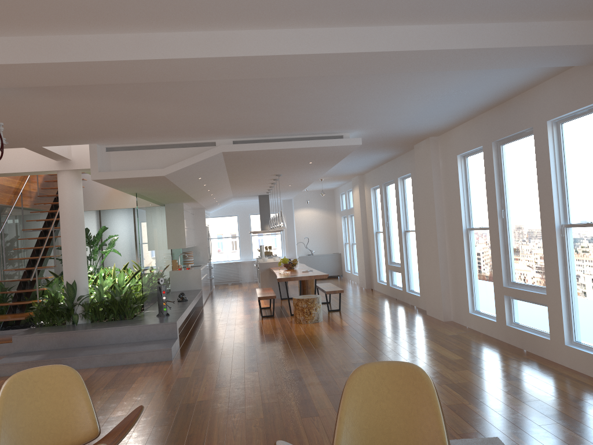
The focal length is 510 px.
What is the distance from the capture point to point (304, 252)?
16.0m

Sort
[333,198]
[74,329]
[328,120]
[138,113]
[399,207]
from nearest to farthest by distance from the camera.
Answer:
[138,113]
[328,120]
[74,329]
[399,207]
[333,198]

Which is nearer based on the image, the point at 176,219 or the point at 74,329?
the point at 74,329

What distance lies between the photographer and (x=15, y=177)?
9.18 metres

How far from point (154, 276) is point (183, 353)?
3078mm

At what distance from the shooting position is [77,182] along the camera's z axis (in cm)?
745

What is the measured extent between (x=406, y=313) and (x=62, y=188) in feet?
18.5

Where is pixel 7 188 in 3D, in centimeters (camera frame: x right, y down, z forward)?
(-497, -59, 884)

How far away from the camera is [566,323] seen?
4.85 m

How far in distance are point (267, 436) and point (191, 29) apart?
284cm

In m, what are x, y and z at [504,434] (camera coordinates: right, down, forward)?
(1.38, 1.41, 3.42)

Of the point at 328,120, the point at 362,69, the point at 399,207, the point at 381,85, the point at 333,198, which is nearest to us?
the point at 362,69

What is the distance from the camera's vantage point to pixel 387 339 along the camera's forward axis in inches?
258

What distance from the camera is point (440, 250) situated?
7513mm

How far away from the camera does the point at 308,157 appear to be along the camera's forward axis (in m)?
7.52

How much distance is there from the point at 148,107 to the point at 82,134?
1365 mm

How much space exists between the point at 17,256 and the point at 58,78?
22.6ft

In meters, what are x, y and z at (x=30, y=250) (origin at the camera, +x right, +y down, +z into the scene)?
(-5.12, 0.53, 9.89)

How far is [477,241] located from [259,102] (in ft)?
11.6

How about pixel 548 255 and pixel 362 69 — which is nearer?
pixel 362 69

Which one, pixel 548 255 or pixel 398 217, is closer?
pixel 548 255

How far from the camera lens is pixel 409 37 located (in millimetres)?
3508

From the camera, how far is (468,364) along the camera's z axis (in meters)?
5.18
